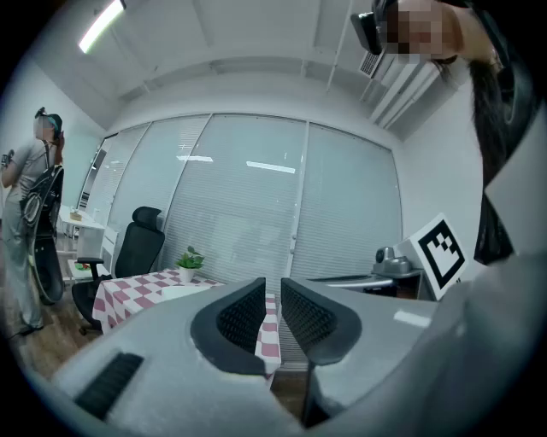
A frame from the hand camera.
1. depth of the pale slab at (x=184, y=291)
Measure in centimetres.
43.6
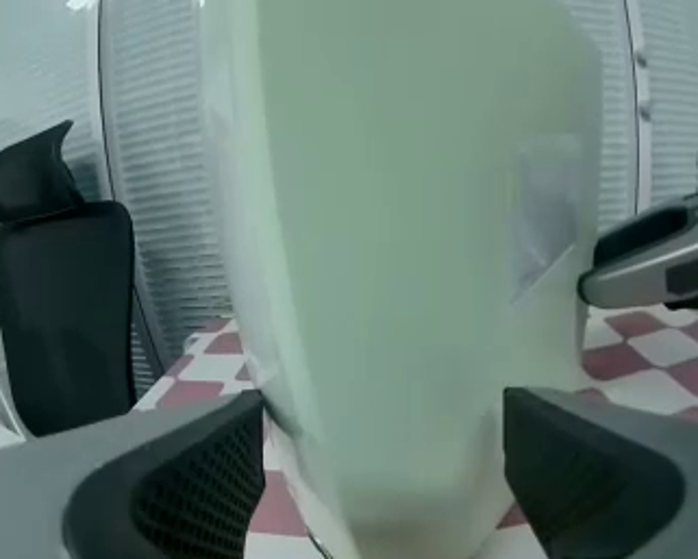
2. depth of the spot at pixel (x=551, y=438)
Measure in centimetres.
6.2
